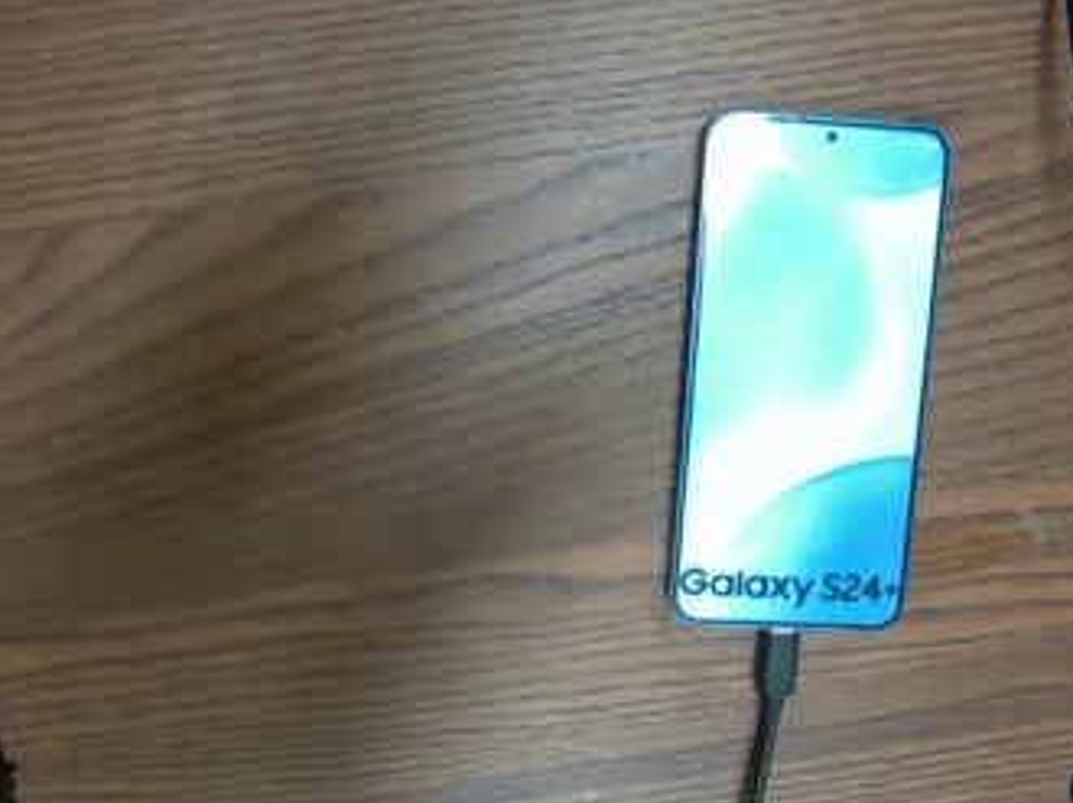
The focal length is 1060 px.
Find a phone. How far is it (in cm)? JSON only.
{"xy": [821, 225], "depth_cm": 32.0}
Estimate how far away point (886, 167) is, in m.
0.32
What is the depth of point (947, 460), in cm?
34.1
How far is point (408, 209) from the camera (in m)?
0.32
